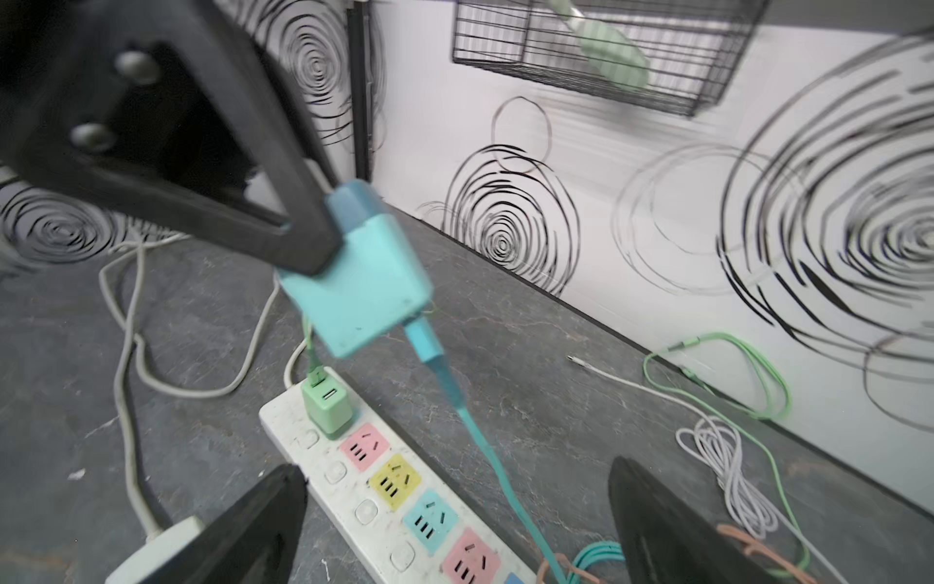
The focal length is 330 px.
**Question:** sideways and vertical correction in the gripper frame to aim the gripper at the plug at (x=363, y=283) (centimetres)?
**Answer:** Left by 2.9 centimetres, up by 4.1 centimetres

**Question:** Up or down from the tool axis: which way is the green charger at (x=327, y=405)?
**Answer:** Down

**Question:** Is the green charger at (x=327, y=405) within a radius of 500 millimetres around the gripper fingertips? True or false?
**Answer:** True

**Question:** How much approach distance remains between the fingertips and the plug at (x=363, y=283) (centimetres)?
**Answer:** 3.6 centimetres

